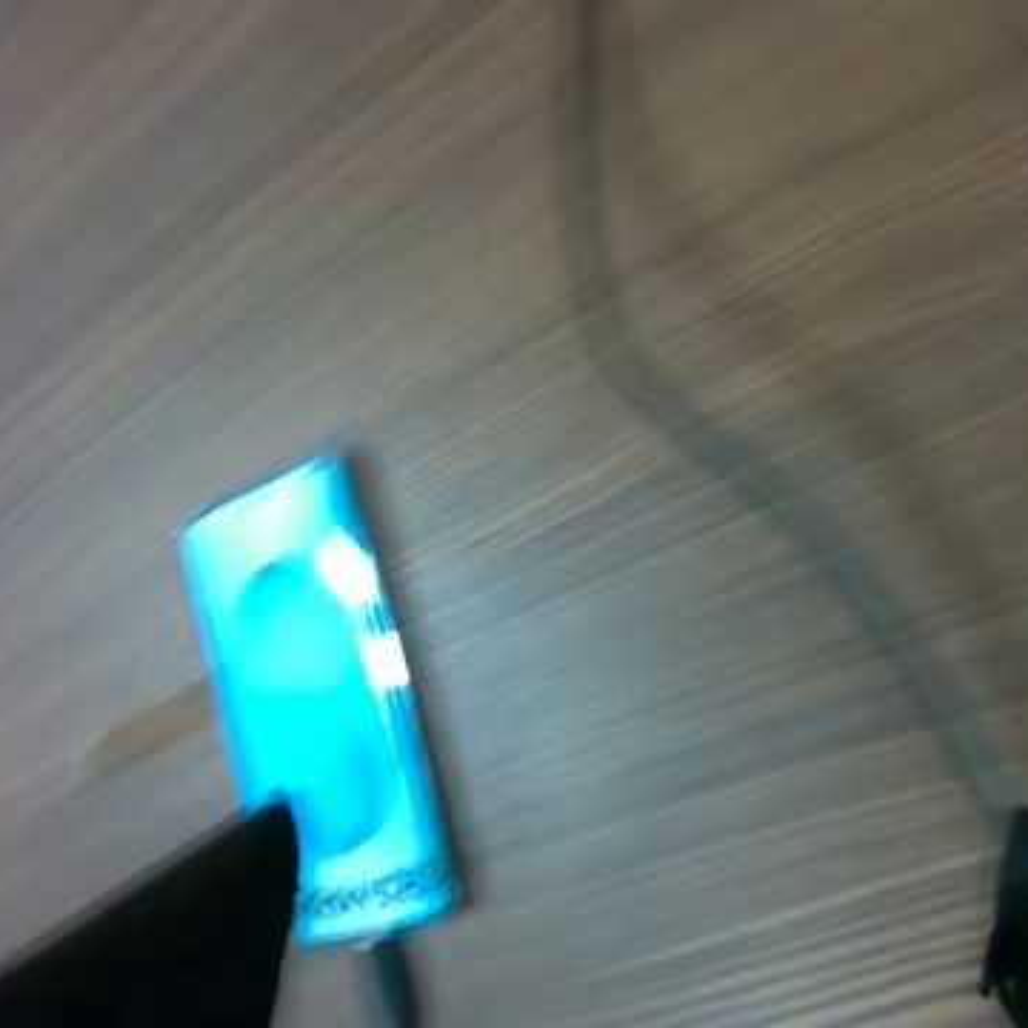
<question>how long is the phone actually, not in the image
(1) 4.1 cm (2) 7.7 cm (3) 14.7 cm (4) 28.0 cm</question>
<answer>3</answer>
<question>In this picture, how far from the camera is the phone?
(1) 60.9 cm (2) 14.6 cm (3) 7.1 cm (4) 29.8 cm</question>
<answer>4</answer>
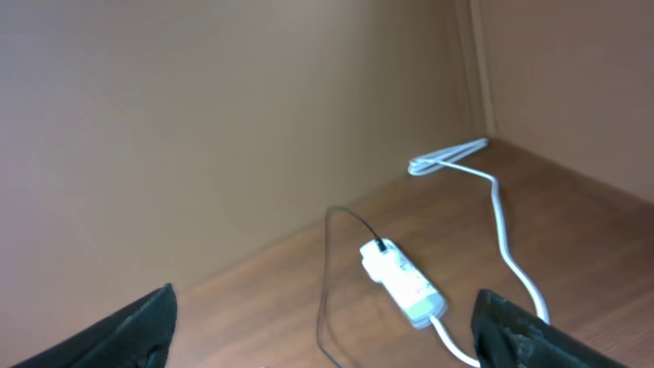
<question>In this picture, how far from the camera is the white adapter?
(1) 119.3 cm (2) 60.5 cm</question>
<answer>2</answer>
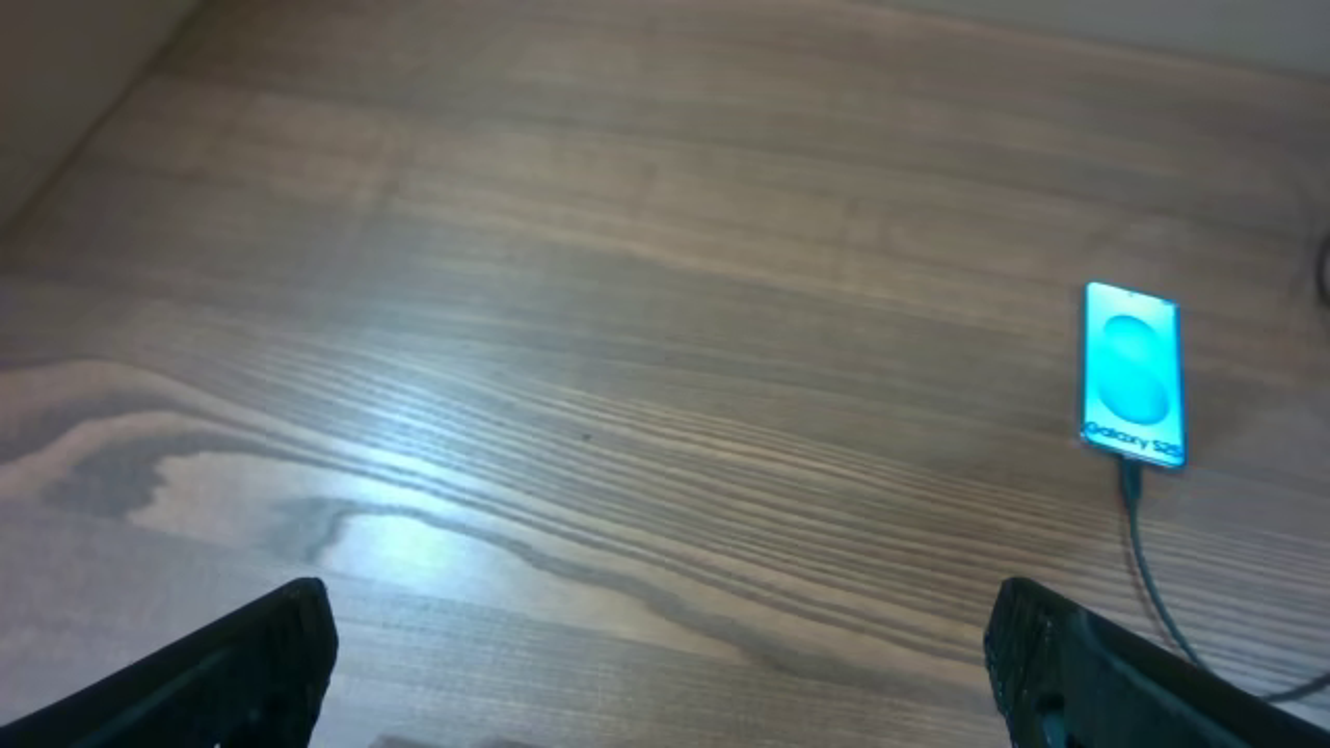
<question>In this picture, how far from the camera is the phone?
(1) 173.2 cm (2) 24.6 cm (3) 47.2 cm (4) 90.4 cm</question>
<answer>3</answer>
